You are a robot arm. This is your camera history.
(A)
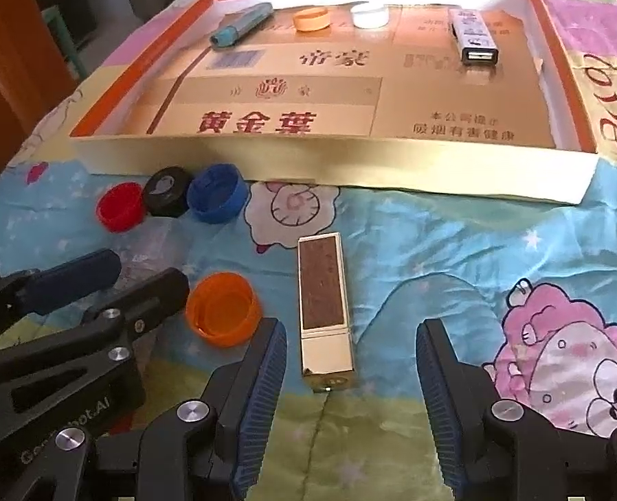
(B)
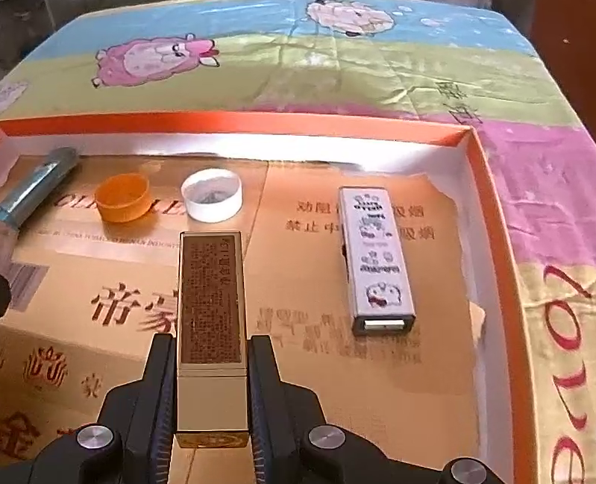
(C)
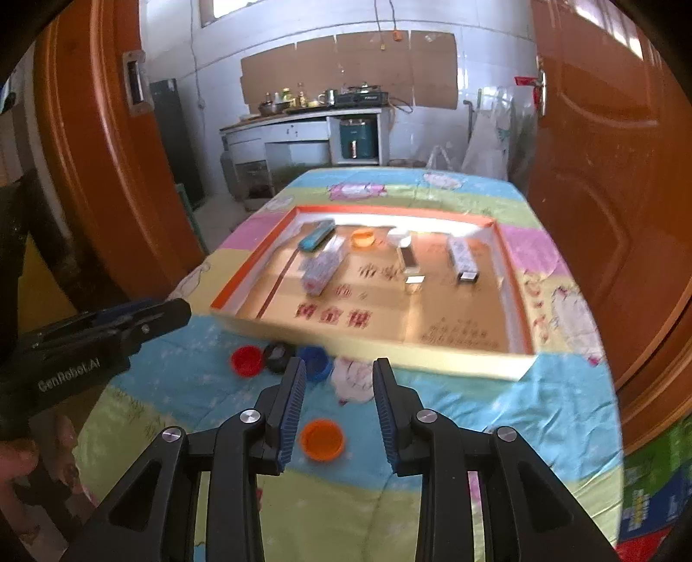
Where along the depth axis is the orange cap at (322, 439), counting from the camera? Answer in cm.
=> 16.9
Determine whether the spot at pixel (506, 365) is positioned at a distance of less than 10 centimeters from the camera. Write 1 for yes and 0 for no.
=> 0
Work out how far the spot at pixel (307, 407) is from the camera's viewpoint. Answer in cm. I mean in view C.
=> 19.5
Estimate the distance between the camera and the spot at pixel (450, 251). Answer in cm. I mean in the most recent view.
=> 30.9
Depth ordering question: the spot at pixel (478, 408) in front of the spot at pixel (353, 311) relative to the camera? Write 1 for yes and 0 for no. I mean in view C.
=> 1
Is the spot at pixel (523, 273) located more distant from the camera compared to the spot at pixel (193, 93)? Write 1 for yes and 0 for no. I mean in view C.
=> 0
